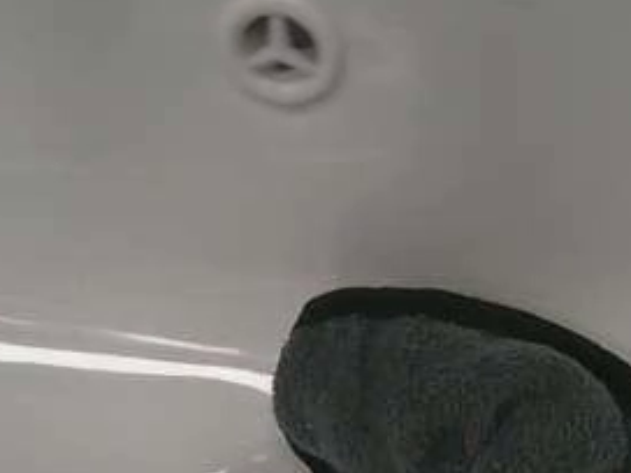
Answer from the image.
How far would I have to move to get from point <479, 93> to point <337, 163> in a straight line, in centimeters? approx 4 cm
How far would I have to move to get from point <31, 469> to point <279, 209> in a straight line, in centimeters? approx 11 cm
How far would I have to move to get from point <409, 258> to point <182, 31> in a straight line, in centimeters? approx 8 cm
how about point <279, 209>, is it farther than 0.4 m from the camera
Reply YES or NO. NO
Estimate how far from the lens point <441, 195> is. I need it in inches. I'd say 9 in.
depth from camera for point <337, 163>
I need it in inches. Looks like 9 in.
